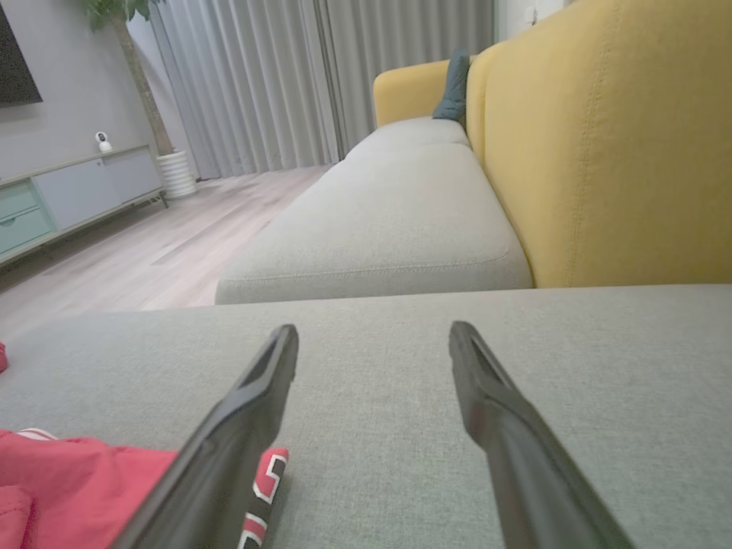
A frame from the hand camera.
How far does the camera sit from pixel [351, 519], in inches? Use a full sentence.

Pixel [351, 519] has a depth from the camera of 7.8 inches.

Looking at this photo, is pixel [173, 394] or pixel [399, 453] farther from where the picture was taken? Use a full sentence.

Measured from the camera, the farther of pixel [173, 394] and pixel [399, 453] is pixel [173, 394].

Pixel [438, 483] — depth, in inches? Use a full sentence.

The scene depth at pixel [438, 483] is 8.2 inches.

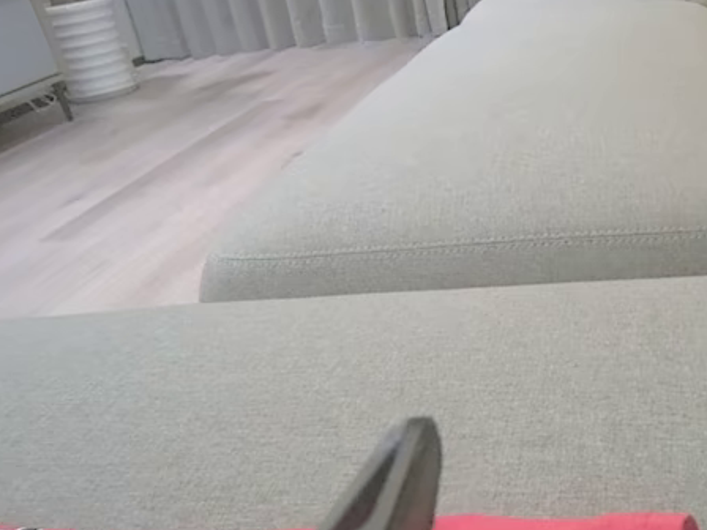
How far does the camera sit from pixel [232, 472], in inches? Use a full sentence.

Pixel [232, 472] has a depth from the camera of 14.1 inches.

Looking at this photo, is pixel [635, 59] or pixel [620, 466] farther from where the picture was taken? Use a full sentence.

Measured from the camera, the farther of pixel [635, 59] and pixel [620, 466] is pixel [635, 59].

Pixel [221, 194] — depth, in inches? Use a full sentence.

The scene depth at pixel [221, 194] is 84.9 inches.

